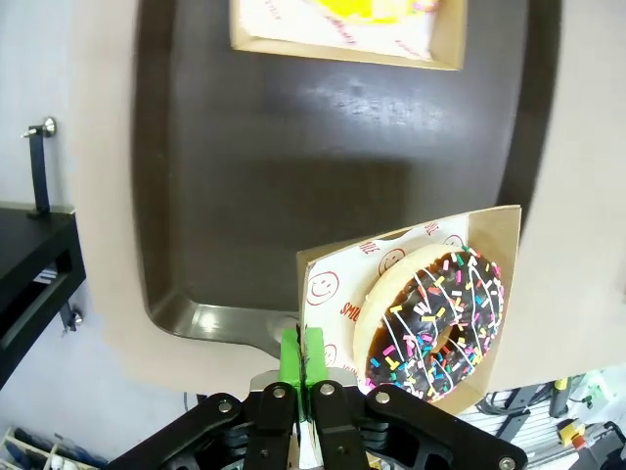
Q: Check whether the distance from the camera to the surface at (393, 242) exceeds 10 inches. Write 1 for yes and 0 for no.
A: 0
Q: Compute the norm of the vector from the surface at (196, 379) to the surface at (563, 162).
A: 15.8 inches
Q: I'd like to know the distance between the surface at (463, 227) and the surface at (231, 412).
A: 6.3 inches
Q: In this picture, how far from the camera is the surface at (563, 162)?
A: 9.9 inches
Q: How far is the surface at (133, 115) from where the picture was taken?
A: 7.6 inches
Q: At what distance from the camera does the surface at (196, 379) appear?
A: 12.6 inches
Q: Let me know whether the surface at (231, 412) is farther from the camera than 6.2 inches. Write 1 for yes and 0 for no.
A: 0
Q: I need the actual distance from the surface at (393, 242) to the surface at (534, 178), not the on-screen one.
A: 5.8 inches
